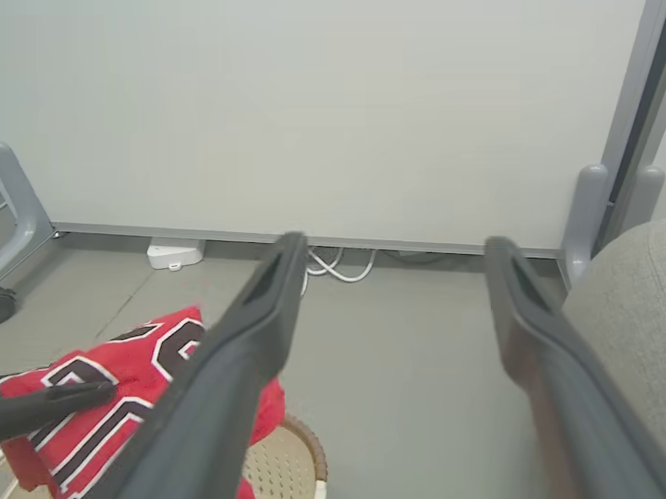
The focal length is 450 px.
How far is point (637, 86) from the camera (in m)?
0.58
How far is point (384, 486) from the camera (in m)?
0.52
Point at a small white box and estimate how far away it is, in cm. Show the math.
Position in the image: (175, 252)
Endpoints: (146, 253), (202, 256)
Apparent size = sqrt((202 - 146)^2 + (256 - 253)^2) = 56 px
True size: about 9.9 cm
Distance = focal length * true size / apparent size = 450 * 9.9 / 56 = 79.6 cm
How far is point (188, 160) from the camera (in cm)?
70.9
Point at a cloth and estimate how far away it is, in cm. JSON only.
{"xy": [60, 459], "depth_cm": 19.2}
